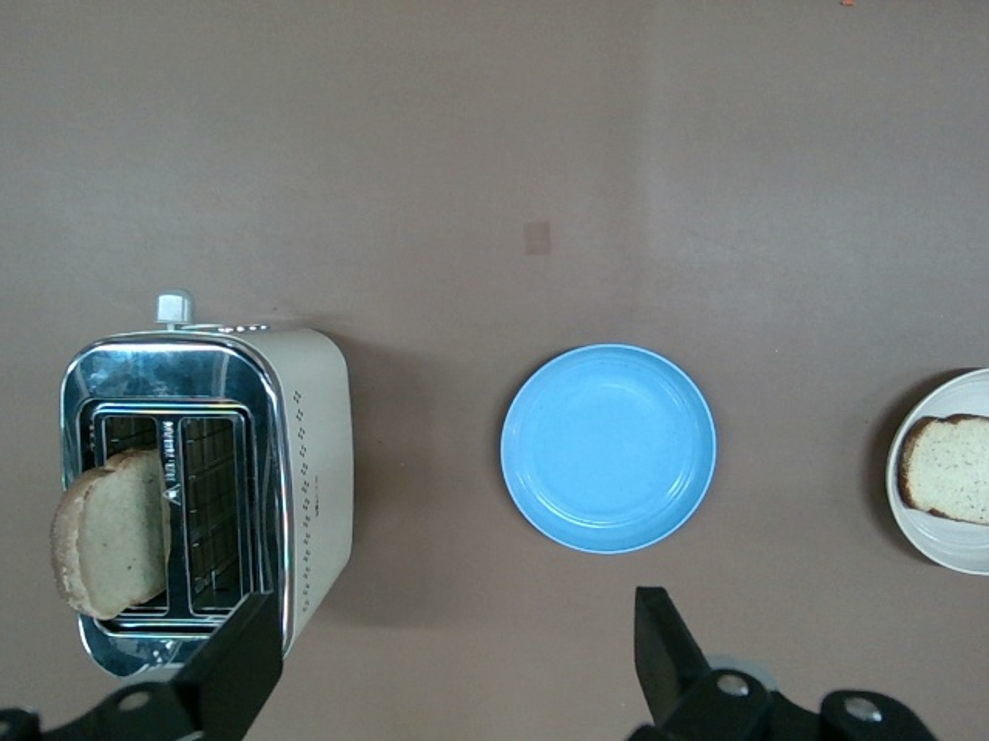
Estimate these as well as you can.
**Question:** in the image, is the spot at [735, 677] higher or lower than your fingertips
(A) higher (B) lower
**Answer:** (B) lower

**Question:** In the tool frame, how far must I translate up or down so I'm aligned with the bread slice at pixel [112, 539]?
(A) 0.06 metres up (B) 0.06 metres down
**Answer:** (B) 0.06 metres down

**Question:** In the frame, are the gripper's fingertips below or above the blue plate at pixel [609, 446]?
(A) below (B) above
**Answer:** (A) below

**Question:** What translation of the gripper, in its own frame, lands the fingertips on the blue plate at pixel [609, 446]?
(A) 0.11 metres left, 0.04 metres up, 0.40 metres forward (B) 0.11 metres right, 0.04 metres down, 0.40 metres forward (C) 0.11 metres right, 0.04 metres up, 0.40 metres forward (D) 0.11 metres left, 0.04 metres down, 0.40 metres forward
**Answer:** (B) 0.11 metres right, 0.04 metres down, 0.40 metres forward

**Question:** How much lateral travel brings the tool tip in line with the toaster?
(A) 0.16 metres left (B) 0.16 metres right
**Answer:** (A) 0.16 metres left

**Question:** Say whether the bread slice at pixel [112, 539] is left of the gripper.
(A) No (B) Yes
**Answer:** (B) Yes

